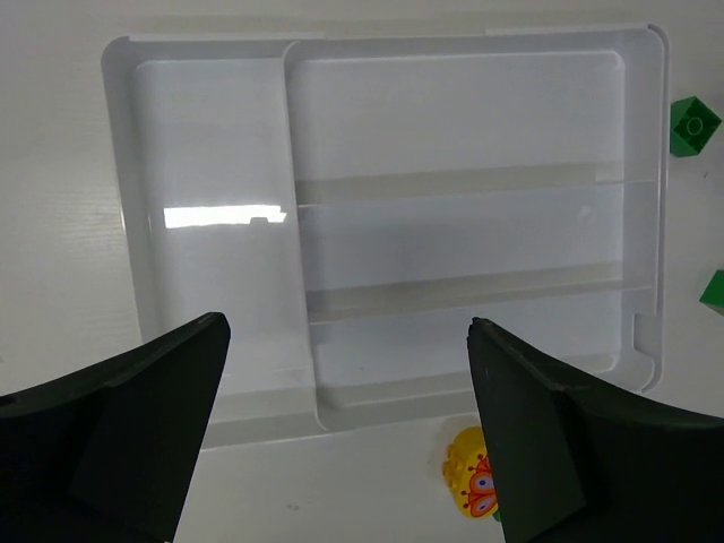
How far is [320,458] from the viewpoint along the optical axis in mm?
359

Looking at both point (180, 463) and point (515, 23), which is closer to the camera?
point (180, 463)

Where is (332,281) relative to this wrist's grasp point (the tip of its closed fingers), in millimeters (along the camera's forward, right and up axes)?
(186, -16, 12)

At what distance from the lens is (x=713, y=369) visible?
39.6 centimetres

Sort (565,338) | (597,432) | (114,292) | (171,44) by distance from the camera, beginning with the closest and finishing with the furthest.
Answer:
(597,432) < (171,44) < (114,292) < (565,338)

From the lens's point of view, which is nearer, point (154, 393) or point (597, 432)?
point (597, 432)

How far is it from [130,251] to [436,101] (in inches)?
9.29

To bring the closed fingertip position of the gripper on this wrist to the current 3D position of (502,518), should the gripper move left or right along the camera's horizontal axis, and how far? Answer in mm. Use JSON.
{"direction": "right", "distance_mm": 42}

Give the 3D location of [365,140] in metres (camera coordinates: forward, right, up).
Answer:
(0.322, 0.003, 0.098)

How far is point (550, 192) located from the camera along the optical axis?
346mm

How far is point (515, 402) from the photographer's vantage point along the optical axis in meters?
0.104

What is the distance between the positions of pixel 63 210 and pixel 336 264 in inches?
7.61

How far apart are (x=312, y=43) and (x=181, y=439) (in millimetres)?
254

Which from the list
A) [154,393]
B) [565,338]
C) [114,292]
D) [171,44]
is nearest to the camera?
[154,393]

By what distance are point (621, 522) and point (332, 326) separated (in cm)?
28.2

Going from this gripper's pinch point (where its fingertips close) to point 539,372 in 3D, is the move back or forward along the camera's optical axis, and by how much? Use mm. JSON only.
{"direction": "back", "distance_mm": 55}

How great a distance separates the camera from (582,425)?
0.238 ft

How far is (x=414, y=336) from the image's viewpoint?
0.350 m

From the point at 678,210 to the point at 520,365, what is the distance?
0.361m

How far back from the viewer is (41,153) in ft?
0.977

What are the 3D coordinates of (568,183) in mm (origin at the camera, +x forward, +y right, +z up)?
(347, 162, 72)

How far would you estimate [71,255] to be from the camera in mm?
310

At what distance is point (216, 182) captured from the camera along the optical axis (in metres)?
0.315

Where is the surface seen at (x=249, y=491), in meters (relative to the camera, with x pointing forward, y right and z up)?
(0.355, -0.091, -0.174)

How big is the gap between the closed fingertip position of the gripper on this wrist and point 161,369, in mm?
62

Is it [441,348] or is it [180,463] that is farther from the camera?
[441,348]

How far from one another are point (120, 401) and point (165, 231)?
0.255 meters
